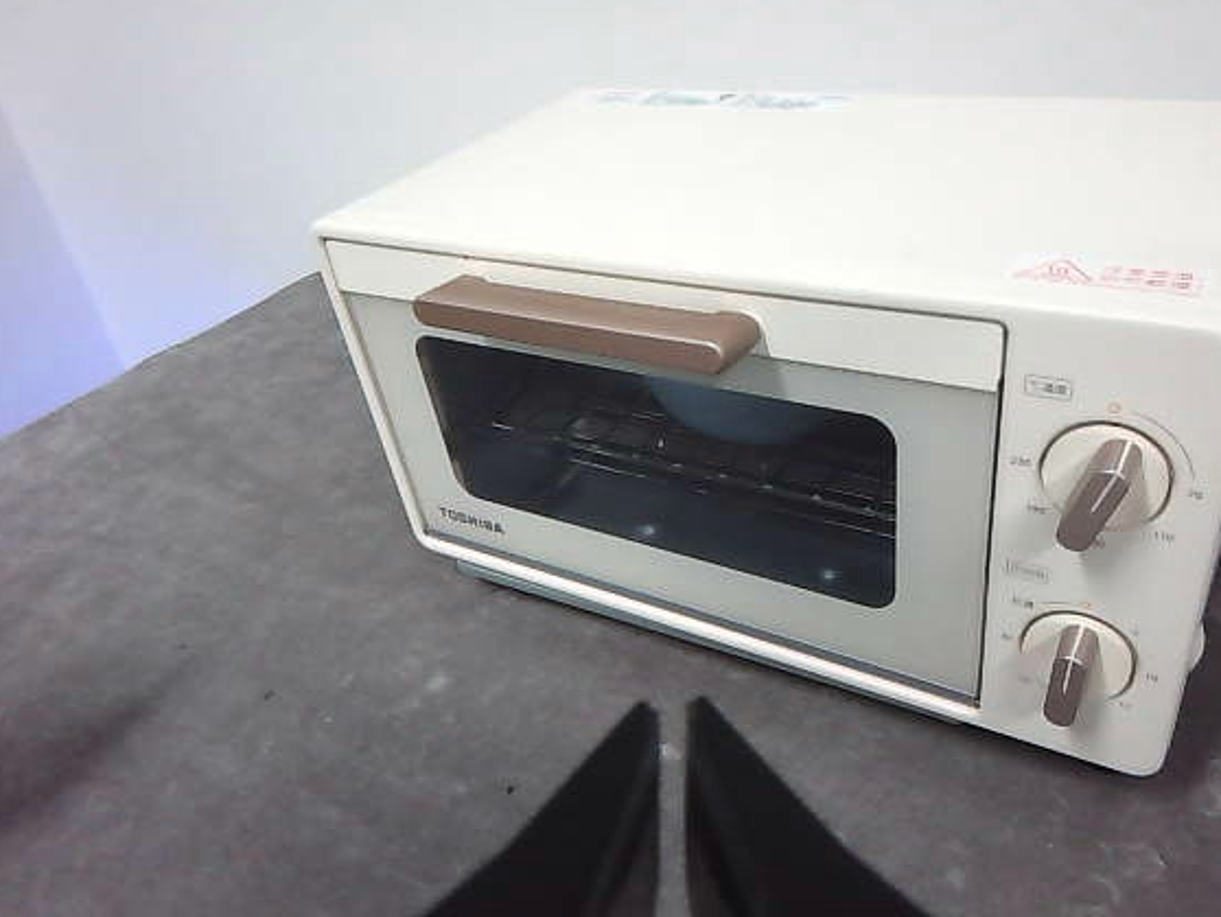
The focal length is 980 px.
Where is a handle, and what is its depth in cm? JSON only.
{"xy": [696, 342], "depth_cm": 31.9}
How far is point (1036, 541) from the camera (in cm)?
32.0
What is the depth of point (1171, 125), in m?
0.39
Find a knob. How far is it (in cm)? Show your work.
Position in the image: (1103, 473)
Opposite edges: (1055, 500), (1160, 451)
Size in the image = √((1160 - 1055)² + (500 - 451)²) = 116 px
Physical size ≈ 3.3 cm
Depth = focal length · physical size / size in the image = 980 · 3.3 / 116 = 27.9 cm
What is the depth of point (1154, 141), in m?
0.38
